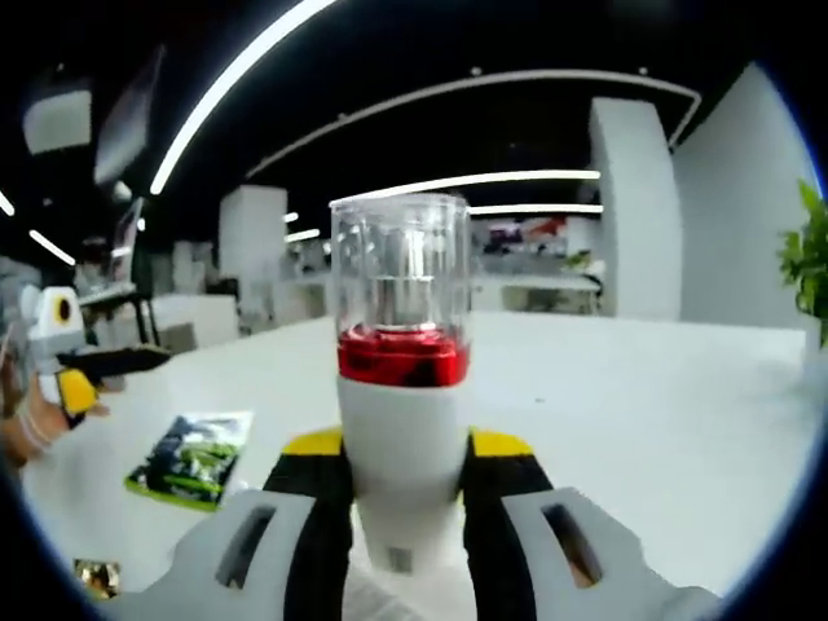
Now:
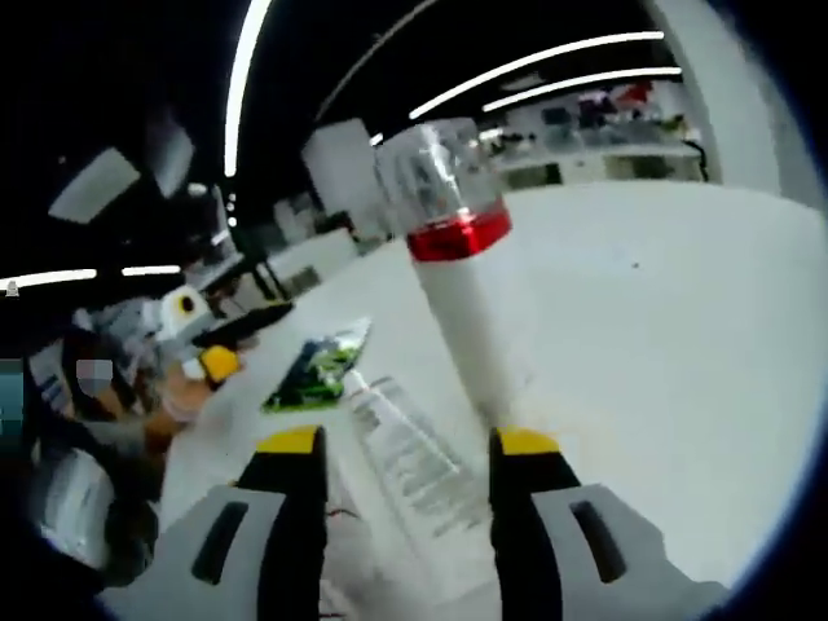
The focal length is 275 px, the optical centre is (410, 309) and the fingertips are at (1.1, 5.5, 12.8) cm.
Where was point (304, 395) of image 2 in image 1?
[175, 486]
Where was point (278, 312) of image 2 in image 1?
[153, 361]
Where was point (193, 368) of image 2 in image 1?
[50, 386]
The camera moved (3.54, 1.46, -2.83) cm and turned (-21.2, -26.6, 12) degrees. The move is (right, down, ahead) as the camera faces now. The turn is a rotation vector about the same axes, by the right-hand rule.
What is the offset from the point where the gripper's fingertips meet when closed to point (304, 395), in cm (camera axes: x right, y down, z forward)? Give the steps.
Same point in image 1: (175, 486)
Lens distortion: too large to triangulate
Estimated depth ≈ 28.2 cm
Right of the camera ≈ -11.8 cm
Down from the camera ≈ 9.6 cm
From the fingertips = (right, down, depth) - fingertips = (-11.8, 9.6, 28.2) - (1.1, 5.5, 12.8) = (-12.9, 4.1, 15.4) cm
Between the fingers? no
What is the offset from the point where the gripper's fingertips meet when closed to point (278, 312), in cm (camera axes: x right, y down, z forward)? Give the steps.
Same point in image 1: (153, 361)
Lens distortion: too large to triangulate
Estimated depth ≈ 32.1 cm
Right of the camera ≈ -16.6 cm
Down from the camera ≈ 0.4 cm
From the fingertips = (right, down, depth) - fingertips = (-16.6, 0.4, 32.1) - (1.1, 5.5, 12.8) = (-17.7, -5.1, 19.3) cm
Between the fingers? no
